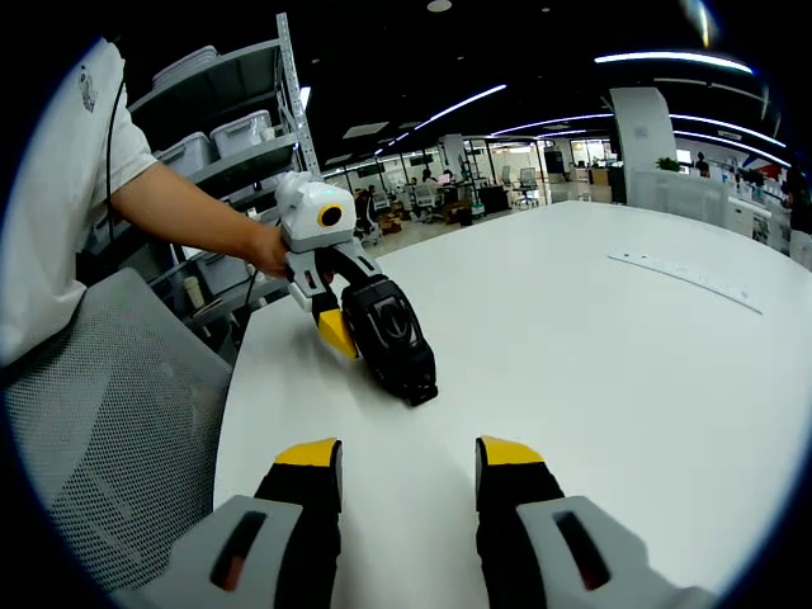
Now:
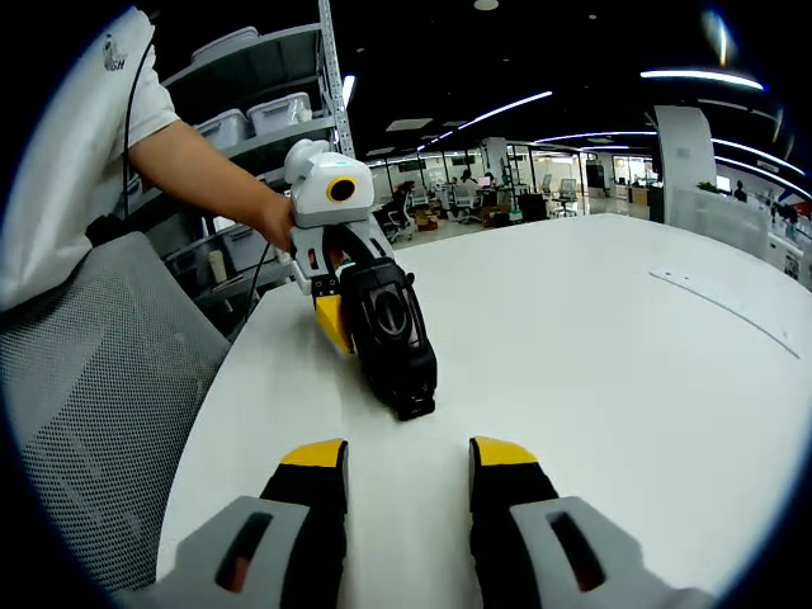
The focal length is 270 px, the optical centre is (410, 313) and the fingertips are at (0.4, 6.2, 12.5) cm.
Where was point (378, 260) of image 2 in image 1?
[373, 278]
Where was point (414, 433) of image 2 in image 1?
[423, 414]
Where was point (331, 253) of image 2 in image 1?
[324, 272]
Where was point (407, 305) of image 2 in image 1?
[406, 312]
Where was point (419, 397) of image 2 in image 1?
[424, 385]
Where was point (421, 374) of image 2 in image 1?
[423, 367]
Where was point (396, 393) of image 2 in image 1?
[407, 386]
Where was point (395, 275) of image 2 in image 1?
[392, 290]
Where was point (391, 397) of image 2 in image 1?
[401, 389]
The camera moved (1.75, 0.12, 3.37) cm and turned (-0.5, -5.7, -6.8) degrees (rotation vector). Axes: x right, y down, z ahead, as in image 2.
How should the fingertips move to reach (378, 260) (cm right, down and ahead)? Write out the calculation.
Same point in image 1: (373, 278)
Lens distortion: small
Without the rotation = (373, 278) rotated by (0.5, 5.7, 6.8) degrees = (404, 273)
Disparity in x = 404 - 378 = 26 px
Pixels from centre = 404 - 410 = -6 px
Depth = (focal length × move right - pixels from centre × move ahead) / disparity = (270 × 1.75 - (-6) × 3.37) / 26 = (472.5 - (-20.22)) / 26 = 492.72 / 26 = 19.0 cm
Right of the camera = (x - centre x) × depth / focal length = (378 - 410) × 19.0 / 270 = -2.3 cm
Down from the camera = (y - centre y) × depth / focal length = (260 - 313) × 19.0 / 270 = -3.7 cm
From the fingertips = (right, down, depth) - fingertips = (-2.3, -3.7, 19.0) - (0.4, 6.2, 12.5) = (-2.7, -9.9, 6.5) cm
Between the fingers? no
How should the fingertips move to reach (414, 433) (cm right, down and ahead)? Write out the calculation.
Same point in image 1: (423, 414)
Lens distortion: small
Without the rotation = (423, 414) rotated by (0.5, 5.7, 6.8) degrees = (438, 415)
Disparity in x = 438 - 414 = 24 px
Pixels from centre = 438 - 410 = 28 px
Depth = (focal length × move right - pixels from centre × move ahead) / disparity = (270 × 1.75 - 28 × 3.37) / 24 = (472.5 - 94.36) / 24 = 378.14 / 24 = 15.8 cm
Right of the camera ≈ 0.2 cm
Down from the camera ≈ 7.5 cm
From the fingertips = (right, down, depth) - fingertips = (0.2, 7.5, 15.8) - (0.4, 6.2, 12.5) = (-0.2, 1.3, 3.3) cm
Between the fingers? no
